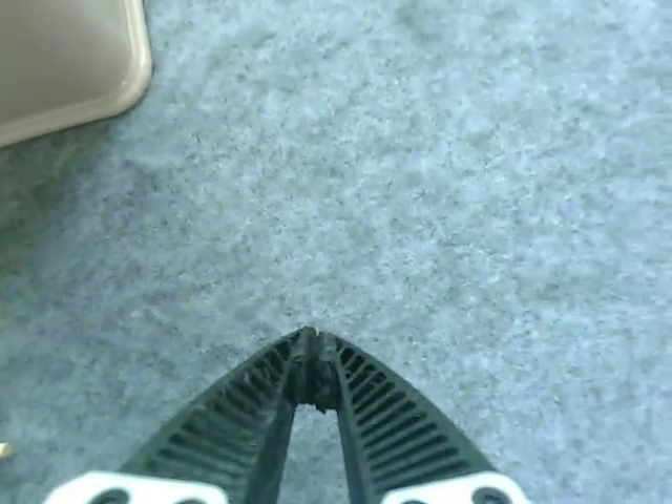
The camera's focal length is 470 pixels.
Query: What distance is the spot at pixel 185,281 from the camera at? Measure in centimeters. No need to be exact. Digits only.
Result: 15
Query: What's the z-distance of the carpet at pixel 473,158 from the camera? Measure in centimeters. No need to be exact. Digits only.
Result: 15
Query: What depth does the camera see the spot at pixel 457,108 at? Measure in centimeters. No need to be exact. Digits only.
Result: 16
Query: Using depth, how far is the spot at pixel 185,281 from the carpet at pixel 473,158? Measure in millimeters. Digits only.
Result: 102
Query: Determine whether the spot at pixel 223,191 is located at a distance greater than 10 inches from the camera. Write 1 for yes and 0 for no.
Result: 0
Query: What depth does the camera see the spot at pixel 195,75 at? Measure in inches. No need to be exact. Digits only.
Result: 7
